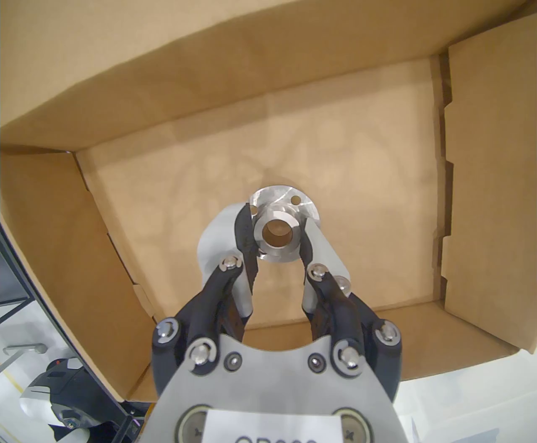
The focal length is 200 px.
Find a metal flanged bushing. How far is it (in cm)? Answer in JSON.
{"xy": [280, 208], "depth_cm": 13.4}
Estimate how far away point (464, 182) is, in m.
0.139
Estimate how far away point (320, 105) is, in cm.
14.0
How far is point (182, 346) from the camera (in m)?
0.070
